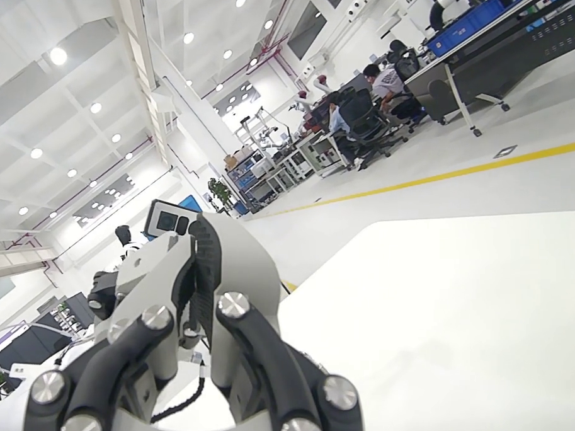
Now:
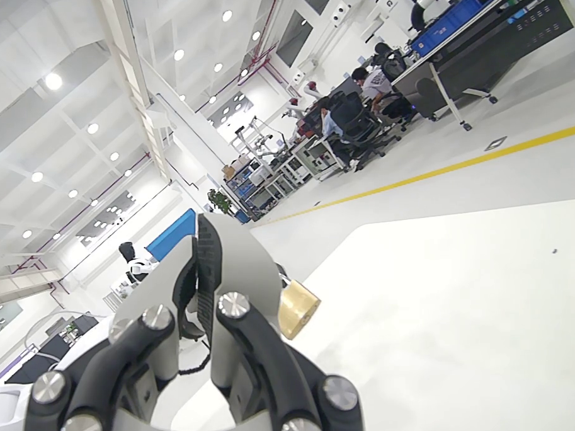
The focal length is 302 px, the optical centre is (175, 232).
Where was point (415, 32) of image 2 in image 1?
[433, 31]
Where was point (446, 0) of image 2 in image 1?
[465, 2]
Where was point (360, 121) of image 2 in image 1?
[368, 119]
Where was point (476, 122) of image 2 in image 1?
[486, 128]
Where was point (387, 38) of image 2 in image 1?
[402, 36]
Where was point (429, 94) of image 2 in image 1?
[441, 97]
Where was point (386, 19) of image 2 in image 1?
[404, 16]
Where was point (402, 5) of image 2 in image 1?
[421, 3]
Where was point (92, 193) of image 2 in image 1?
[92, 174]
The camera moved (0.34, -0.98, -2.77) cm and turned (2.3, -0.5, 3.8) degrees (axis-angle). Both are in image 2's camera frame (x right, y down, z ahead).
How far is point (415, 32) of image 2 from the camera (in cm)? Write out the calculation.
In image 1: (433, 31)
Lens distortion: too large to triangulate
Depth by eye ≈ 285.1 cm
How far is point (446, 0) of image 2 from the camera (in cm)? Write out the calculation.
In image 1: (465, 2)
Lens distortion: too large to triangulate
Depth by eye ≈ 249.9 cm
